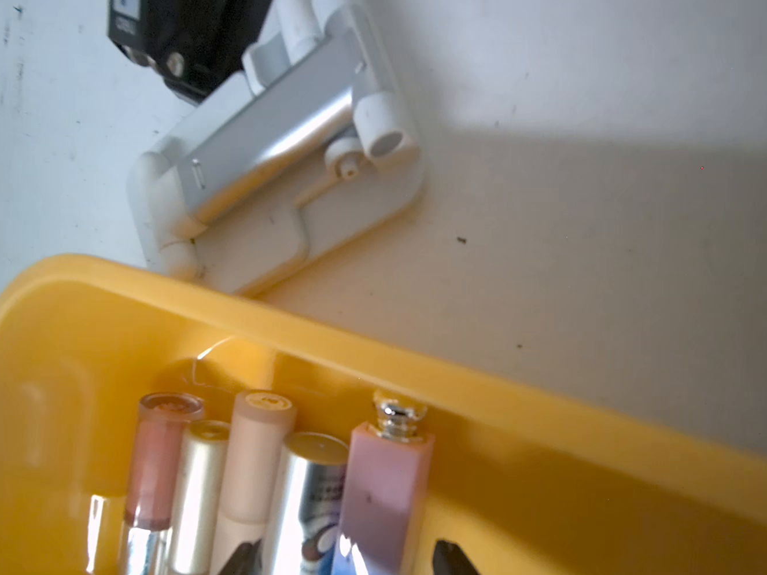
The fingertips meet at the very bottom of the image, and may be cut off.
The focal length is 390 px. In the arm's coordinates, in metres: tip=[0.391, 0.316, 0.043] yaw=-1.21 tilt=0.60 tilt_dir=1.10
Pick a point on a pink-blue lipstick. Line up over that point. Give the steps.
Pink-blue lipstick: pixel (382, 497)
Where the gripper would land: (357, 545)
Offset right in the picture ~ 0.007 m
Offset up in the picture ~ 0.013 m
Picture right, in the arm's axes = (cos(yaw), sin(yaw)) = (cos(-1.21), sin(-1.21)) = (0.353, -0.936)
Picture up, in the arm's axes = (-sin(yaw), cos(yaw)) = (0.936, 0.353)
Move = offset right * picture right + offset up * picture up = 0.007 * (0.353, -0.936) + 0.013 * (0.936, 0.353) = (0.015, -0.002) m
Target = tip + move = (0.391, 0.316) + (0.015, -0.002) = (0.406, 0.314) m
Length of the move = sqrt(0.015**2 + (-0.002)**2) = 0.015 m
Lined up already (within 0.02 m)? 0.015 < 0.02, so yes
